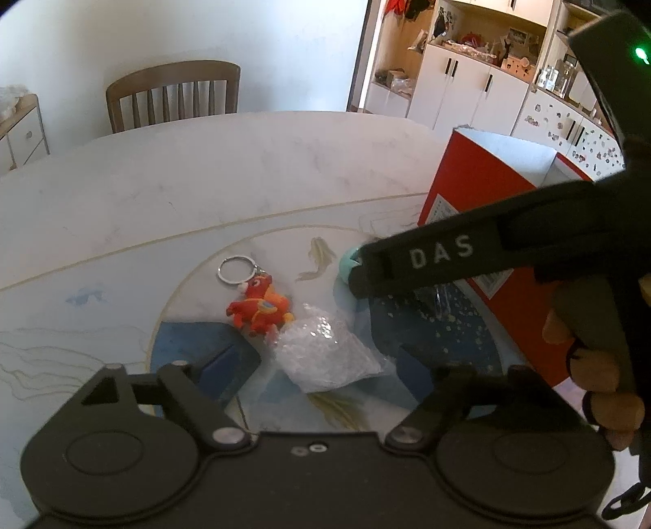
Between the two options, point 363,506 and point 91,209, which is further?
point 91,209

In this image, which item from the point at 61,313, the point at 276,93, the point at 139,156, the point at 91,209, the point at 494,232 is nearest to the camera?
the point at 494,232

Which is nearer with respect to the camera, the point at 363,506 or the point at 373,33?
the point at 363,506

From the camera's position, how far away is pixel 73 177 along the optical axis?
0.281 m

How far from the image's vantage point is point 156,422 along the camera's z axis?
59 mm

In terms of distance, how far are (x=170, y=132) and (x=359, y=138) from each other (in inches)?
11.49

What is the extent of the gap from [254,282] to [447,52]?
252.1 centimetres

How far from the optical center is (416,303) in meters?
0.226

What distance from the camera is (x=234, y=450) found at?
5.5 cm

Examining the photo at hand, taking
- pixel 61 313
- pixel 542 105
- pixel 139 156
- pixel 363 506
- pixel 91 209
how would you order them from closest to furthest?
pixel 363 506
pixel 61 313
pixel 91 209
pixel 139 156
pixel 542 105

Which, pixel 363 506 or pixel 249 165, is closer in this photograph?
pixel 363 506

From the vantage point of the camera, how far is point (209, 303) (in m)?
0.200

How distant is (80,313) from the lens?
0.172m

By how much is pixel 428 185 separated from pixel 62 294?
0.419 metres

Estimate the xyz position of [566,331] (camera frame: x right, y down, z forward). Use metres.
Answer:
(0.109, 0.024, 0.100)

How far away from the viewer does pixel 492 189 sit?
202mm

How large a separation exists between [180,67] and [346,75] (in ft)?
2.365

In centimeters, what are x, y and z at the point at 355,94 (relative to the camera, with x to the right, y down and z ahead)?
(36.8, -189.7, 272.6)

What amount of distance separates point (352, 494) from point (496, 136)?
331 millimetres

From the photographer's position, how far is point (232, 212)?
26.9 cm

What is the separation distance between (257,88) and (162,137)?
2.744ft

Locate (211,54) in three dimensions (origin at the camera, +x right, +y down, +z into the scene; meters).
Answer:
(-0.390, -0.799, 0.817)

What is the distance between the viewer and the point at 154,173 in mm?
300
